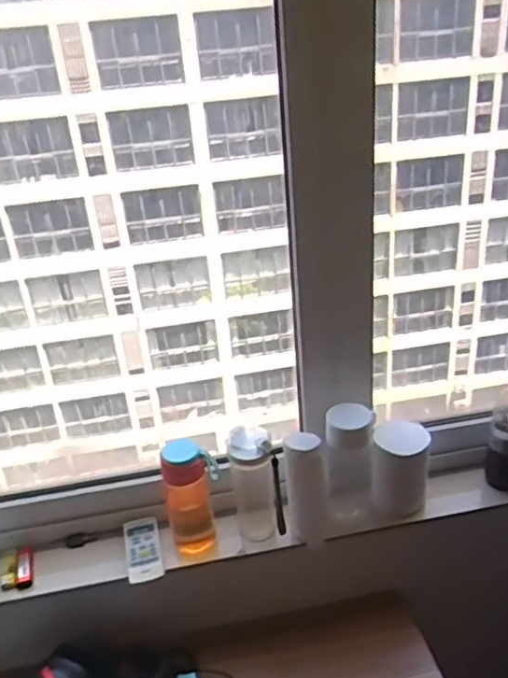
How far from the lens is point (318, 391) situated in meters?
1.020

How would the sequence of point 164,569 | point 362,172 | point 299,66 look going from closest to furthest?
point 299,66
point 362,172
point 164,569

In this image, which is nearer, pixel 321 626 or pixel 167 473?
pixel 167 473

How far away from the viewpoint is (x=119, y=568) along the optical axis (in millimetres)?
1013

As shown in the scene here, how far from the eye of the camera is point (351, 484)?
1066 mm

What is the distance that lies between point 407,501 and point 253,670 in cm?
38.2

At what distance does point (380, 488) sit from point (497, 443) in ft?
0.710

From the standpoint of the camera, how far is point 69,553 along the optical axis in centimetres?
106.8

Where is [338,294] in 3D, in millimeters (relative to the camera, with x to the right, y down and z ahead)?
(129, -67, 975)

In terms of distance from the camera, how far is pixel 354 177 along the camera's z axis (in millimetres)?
907

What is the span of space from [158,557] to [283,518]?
0.685 feet

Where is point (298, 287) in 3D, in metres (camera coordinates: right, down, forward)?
(0.068, -0.078, 0.971)

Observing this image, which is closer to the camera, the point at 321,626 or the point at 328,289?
the point at 328,289

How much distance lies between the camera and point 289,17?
0.788 m

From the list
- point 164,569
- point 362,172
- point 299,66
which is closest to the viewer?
point 299,66

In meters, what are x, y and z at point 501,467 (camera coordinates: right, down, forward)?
(0.443, 0.230, 1.122)

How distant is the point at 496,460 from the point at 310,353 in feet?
1.337

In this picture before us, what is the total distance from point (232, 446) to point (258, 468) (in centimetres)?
5.5

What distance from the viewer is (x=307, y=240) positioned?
3.050 feet

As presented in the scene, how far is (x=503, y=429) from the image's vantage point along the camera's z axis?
1.075 m

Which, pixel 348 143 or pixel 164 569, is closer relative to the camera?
pixel 348 143

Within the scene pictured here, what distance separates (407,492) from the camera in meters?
1.093

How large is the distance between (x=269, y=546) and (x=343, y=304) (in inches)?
16.69
